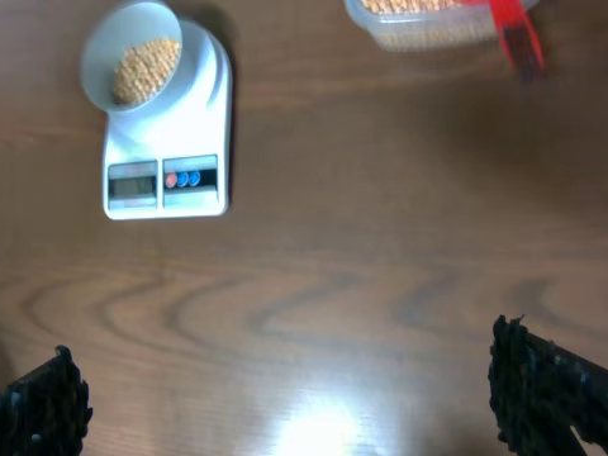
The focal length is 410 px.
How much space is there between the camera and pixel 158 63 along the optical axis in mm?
423

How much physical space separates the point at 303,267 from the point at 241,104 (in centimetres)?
19.1

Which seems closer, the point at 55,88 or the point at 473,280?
the point at 473,280

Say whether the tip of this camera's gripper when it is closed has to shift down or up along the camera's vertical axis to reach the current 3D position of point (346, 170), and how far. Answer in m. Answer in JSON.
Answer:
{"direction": "up", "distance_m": 0.090}

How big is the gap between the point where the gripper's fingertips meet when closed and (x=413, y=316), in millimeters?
293

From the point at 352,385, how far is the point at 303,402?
0.049 m

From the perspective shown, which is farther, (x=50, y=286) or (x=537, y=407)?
(x=50, y=286)

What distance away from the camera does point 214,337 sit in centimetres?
40.9

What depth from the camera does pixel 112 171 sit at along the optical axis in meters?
0.450

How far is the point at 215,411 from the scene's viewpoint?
1.303ft

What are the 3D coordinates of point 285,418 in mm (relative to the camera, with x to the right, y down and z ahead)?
(-18, 176, 379)

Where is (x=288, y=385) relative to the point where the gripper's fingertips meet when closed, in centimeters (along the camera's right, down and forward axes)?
(-0.8, 11.3, 28.9)

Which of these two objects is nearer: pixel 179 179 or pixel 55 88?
pixel 179 179

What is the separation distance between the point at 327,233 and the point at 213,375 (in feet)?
0.593

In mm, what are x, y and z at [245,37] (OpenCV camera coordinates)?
(-67, -215, 456)

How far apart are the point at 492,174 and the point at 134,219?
368 mm

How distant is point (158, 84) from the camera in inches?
16.31

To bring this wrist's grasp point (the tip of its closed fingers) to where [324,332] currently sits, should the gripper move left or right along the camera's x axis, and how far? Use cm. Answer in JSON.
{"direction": "right", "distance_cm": 2.6}

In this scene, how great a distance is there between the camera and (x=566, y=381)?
7.3 centimetres

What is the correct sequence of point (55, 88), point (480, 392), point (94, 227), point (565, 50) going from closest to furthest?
point (480, 392)
point (565, 50)
point (94, 227)
point (55, 88)

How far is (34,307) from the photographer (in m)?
0.473

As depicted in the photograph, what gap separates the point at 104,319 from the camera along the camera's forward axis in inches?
17.52

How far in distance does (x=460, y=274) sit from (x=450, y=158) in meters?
0.103

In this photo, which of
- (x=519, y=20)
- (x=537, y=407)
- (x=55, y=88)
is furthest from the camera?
(x=55, y=88)

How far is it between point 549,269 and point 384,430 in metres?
0.191

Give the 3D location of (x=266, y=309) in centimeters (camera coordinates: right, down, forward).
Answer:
(-3.7, 7.9, 40.0)

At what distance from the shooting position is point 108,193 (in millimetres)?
450
